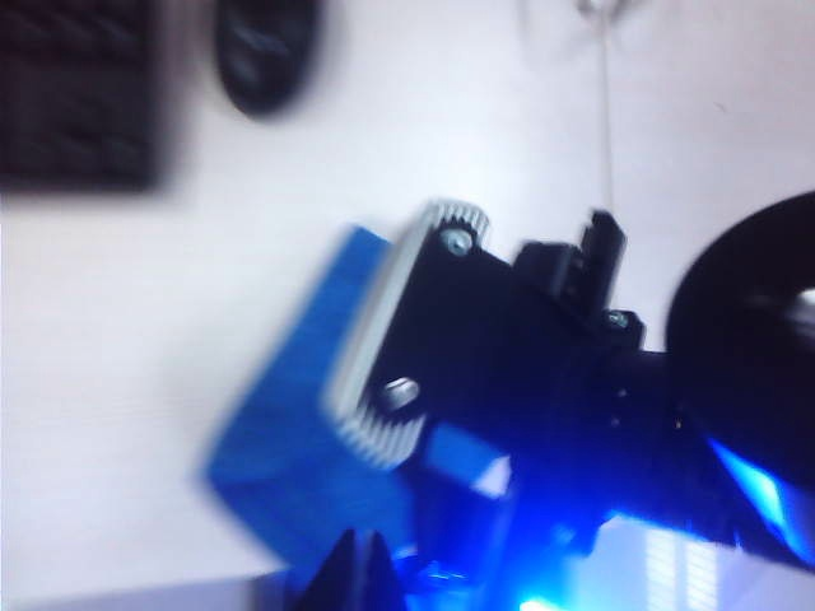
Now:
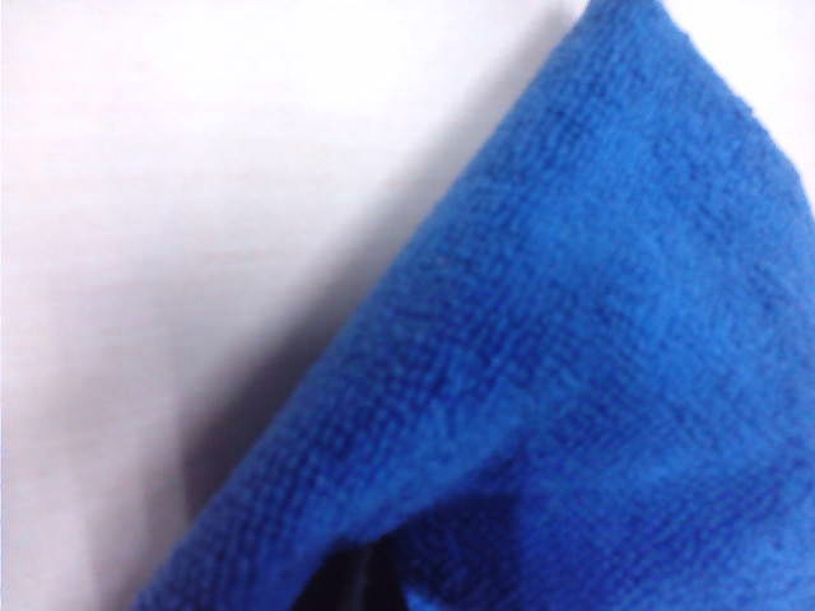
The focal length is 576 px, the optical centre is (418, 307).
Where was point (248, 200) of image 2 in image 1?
[265, 278]
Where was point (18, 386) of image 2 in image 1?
[203, 320]
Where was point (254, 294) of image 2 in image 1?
[265, 305]
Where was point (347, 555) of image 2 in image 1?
on the gripper
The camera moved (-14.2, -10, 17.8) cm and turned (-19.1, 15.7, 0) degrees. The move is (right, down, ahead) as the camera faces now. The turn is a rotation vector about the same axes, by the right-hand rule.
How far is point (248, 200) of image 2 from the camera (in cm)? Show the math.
Match in image 1: (265, 278)
Lens distortion: small
With the camera's turn undone = (265, 278) rotated by (19.1, -15.7, 0) degrees = (54, 55)
Disparity in x = 54 - 248 = -194 px
Pixels from centre = 54 - 418 = -364 px
Depth = (focal length * move right - pixels from centre * move ahead) / disparity = (576 * (-14.2) - (-364) * 17.8) / (-194) = (-8179.2 - (-6479.2)) / (-194) = -1700 / (-194) = 8.8 cm
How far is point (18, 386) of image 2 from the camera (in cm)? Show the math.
Match in image 1: (203, 320)
Lens distortion: small
With the camera's turn undone = (203, 320) rotated by (19.1, -15.7, 0) degrees = (-24, 106)
Disparity in y = 106 - 386 = -280 px
Pixels from centre = 106 - 307 = -201 px
Depth = (focal length * move down - pixels from centre * move ahead) / disparity = (576 * (-10) - (-201) * 17.8) / (-280) = (-5760 - (-3577.8)) / (-280) = -2182.2 / (-280) = 7.8 cm
